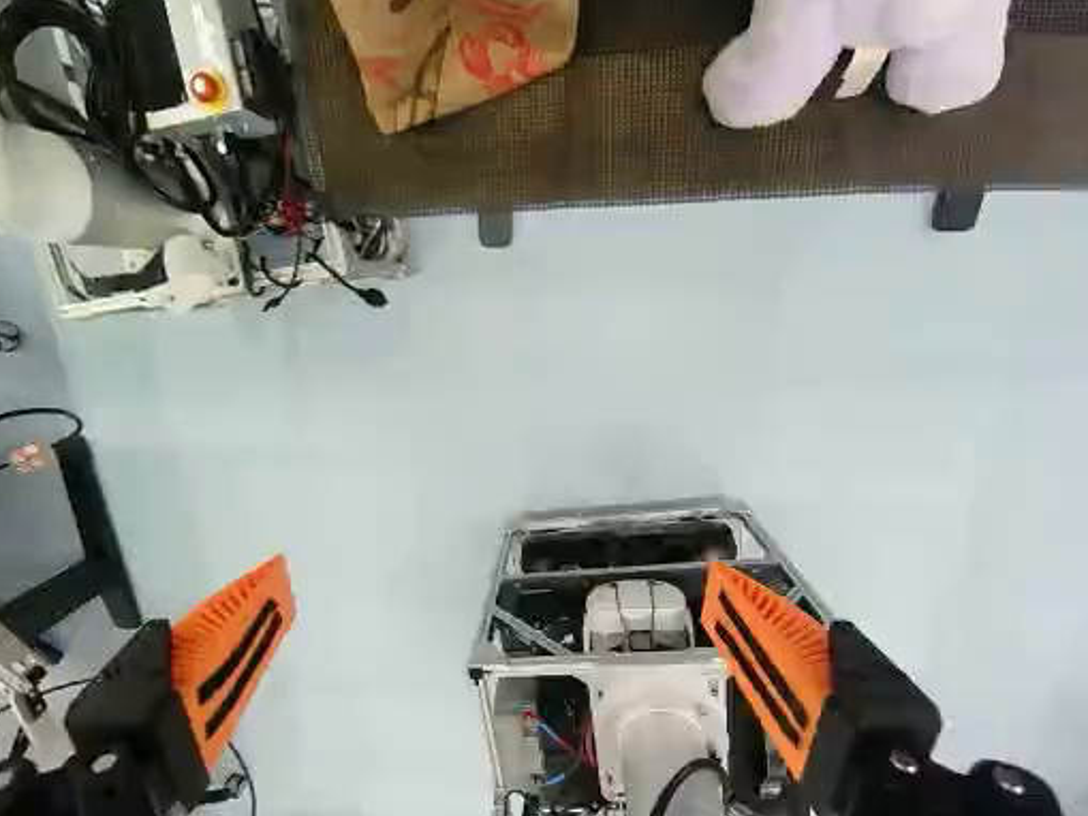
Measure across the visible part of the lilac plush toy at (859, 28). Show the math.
Actual span ≈ 16.5 cm
Edge pixels: (749, 28), (1005, 28)
Span in the image = 1005 − 749 = 256 px
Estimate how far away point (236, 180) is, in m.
0.681
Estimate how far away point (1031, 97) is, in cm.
39.2
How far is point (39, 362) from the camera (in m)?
1.363
